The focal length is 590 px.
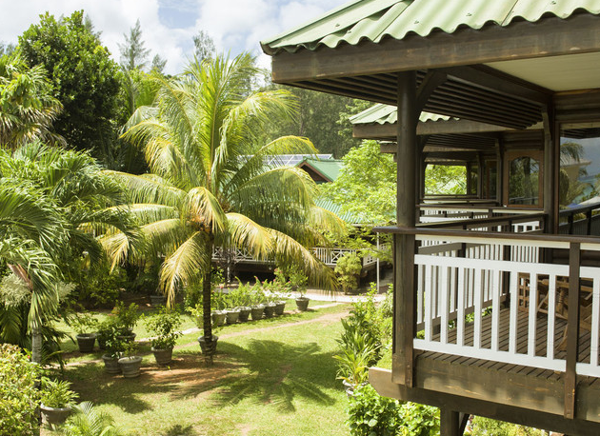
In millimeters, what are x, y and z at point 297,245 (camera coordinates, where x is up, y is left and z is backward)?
(-657, 54, -14364)

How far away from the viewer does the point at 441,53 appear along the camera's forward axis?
4.27 meters

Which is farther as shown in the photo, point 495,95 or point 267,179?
point 267,179

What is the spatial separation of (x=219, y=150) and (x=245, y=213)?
1.71 meters

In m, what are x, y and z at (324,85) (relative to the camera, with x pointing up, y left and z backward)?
(1.16, -0.21, -5.21)

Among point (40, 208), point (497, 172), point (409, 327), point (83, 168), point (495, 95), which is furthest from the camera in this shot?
point (497, 172)

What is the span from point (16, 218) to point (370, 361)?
8090 millimetres

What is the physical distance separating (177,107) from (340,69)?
1094 centimetres

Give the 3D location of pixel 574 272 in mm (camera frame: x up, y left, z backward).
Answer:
(-390, -1958, -4149)

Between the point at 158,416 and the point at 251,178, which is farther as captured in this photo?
the point at 251,178

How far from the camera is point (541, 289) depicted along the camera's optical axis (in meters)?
6.86

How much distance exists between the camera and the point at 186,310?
2277 centimetres

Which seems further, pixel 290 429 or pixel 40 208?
pixel 290 429

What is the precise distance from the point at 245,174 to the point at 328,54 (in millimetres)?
10695

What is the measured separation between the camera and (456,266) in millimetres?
4695

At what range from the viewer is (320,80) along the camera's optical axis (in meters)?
5.00

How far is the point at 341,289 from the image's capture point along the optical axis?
26.8 meters

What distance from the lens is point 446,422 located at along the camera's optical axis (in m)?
5.19

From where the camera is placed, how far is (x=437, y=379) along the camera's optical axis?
4.81 m

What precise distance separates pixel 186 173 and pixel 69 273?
4373 mm

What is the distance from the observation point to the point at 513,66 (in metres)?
5.72

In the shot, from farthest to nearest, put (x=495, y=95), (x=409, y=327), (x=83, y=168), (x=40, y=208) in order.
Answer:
(x=83, y=168) > (x=40, y=208) > (x=495, y=95) > (x=409, y=327)

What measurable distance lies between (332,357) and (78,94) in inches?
562
